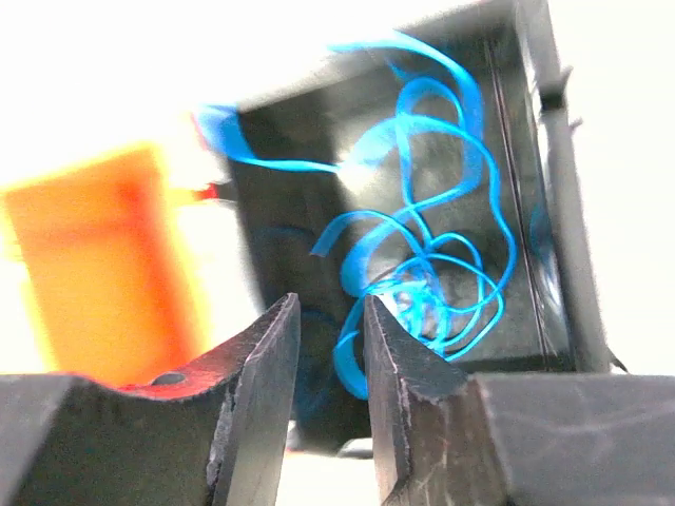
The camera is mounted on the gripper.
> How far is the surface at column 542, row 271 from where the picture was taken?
19.1 cm
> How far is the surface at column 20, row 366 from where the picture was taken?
20.3 cm
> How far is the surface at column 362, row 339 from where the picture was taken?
22.0 cm
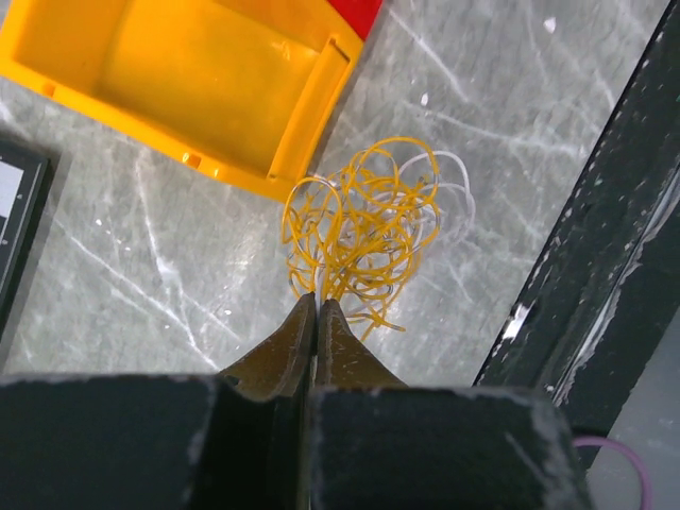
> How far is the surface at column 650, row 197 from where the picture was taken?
31.9 cm
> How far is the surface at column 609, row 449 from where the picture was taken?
34.3 cm
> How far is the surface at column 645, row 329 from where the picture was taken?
32.9 cm
